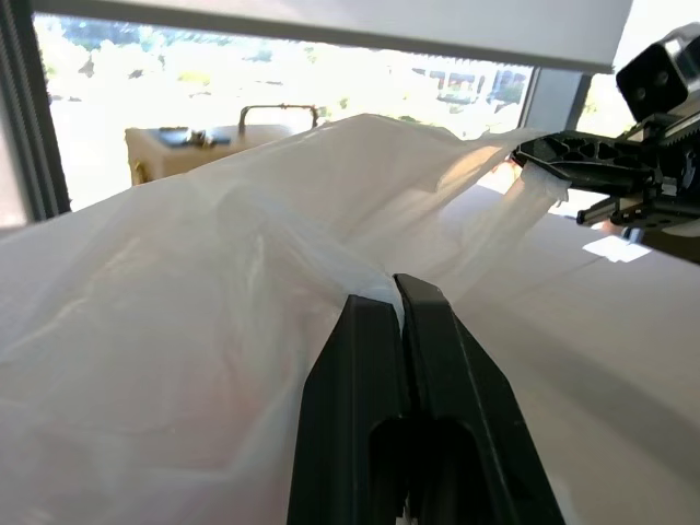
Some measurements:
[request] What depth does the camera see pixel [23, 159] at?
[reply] About 63.6 cm
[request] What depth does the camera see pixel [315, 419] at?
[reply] About 6.1 cm
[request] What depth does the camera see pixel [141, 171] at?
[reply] About 55.4 cm
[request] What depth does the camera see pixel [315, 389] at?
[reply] About 6.7 cm
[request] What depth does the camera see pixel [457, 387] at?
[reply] About 6.1 cm
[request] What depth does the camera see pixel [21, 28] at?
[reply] About 57.1 cm
